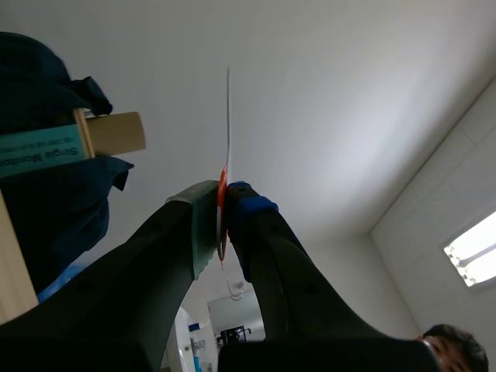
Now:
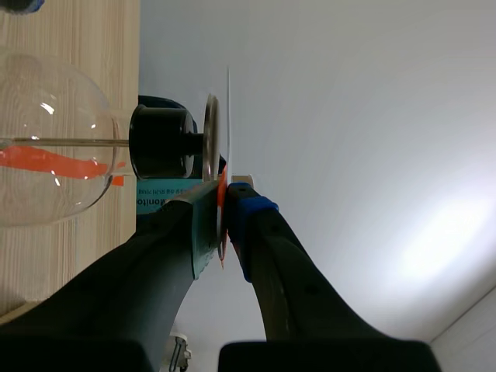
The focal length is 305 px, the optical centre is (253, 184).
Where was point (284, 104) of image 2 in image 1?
[177, 22]
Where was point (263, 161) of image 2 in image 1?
[172, 91]
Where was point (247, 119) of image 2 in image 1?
[140, 45]
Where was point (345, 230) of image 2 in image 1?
[275, 149]
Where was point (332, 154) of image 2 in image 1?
[244, 72]
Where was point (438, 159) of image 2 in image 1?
[352, 63]
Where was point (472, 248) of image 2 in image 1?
[394, 146]
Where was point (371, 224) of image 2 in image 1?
[299, 139]
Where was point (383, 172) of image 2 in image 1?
[300, 84]
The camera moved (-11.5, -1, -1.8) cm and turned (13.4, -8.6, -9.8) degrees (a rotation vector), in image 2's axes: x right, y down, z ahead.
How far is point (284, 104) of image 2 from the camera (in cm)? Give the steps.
Match in image 1: (177, 22)
Lens distortion: small
With the camera's turn undone = (177, 22) rotated by (-13.4, 8.6, 9.8) degrees = (248, 101)
Disparity in x = 248 - 284 = -36 px
Pixels from centre = 248 - 253 = -5 px
Depth = (focal length · move right - pixels from centre · move ahead) / disparity = (305 · (-11.5) - (-5) · (-1.8)) / (-36) = (-3507.5 - 9) / (-36) = -3516.5 / (-36) = 97.7 cm
